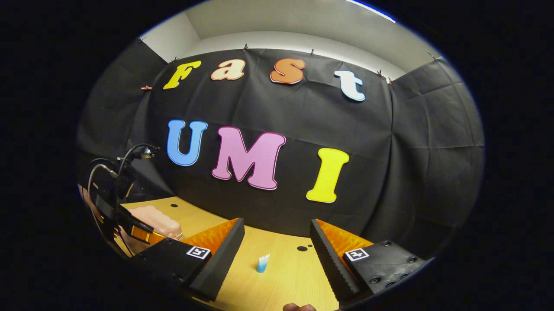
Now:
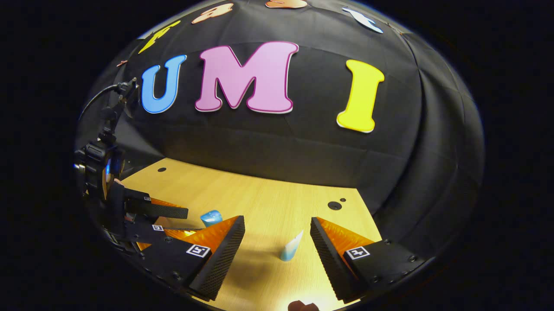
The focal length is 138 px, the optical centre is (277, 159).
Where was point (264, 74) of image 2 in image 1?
[260, 161]
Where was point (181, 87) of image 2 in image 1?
[202, 152]
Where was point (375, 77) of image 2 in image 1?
[341, 160]
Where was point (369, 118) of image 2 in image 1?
[332, 192]
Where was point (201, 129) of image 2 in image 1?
[213, 188]
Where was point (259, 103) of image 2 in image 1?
[255, 181]
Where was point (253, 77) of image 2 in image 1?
[253, 163]
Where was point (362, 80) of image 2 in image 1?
[329, 165]
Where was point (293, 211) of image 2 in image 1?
[269, 252]
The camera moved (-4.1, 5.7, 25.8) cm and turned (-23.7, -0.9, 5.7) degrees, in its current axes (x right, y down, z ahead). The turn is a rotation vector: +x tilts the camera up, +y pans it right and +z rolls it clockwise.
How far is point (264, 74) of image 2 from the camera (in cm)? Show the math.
Match in image 1: (260, 161)
Lens distortion: too large to triangulate
Estimated depth: about 36.7 cm
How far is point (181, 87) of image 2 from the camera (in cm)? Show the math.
Match in image 1: (202, 152)
Lens distortion: too large to triangulate
Estimated depth: about 38.6 cm
